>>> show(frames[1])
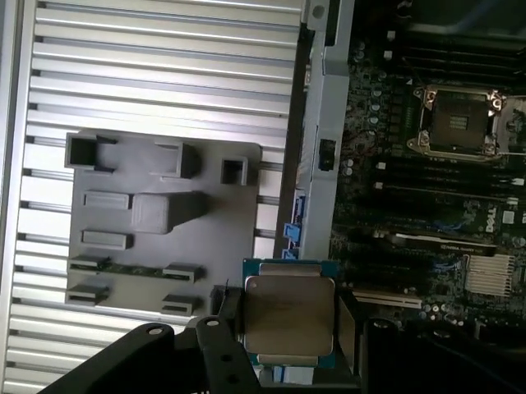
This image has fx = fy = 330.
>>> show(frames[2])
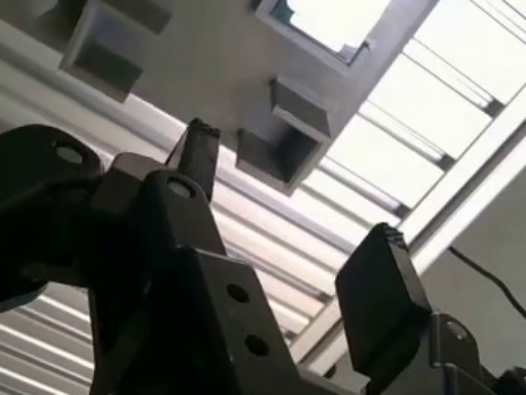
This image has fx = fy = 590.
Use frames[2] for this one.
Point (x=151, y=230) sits 3.8 inches from the camera.
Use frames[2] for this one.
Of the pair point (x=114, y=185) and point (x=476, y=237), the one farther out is point (x=476, y=237).
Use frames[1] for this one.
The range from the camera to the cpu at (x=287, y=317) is 6.1 inches.
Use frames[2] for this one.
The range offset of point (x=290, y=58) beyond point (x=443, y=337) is 7.6 inches.
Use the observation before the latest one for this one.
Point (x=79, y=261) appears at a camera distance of 14.2 inches.
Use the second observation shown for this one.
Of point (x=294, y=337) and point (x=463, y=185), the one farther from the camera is point (x=294, y=337).
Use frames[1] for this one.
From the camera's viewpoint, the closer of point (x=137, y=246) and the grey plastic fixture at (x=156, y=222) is the grey plastic fixture at (x=156, y=222).
